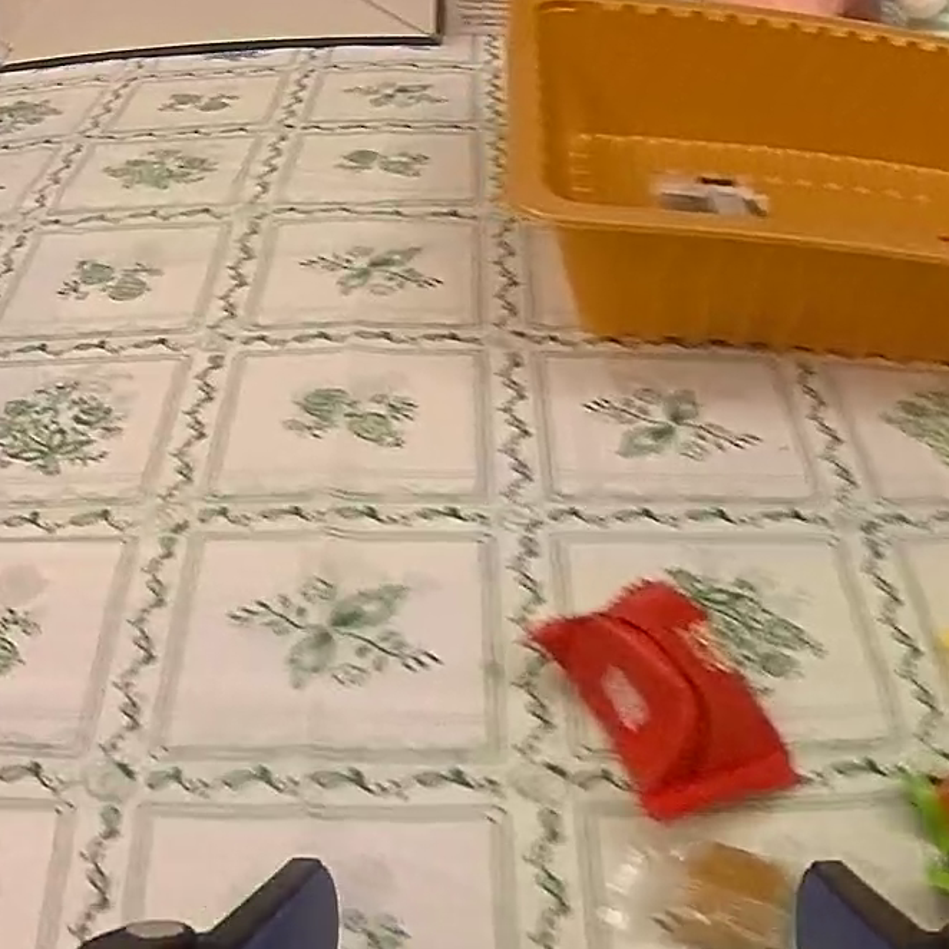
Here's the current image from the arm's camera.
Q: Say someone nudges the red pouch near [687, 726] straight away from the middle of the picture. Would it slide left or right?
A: Right
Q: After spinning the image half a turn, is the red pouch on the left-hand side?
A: Yes
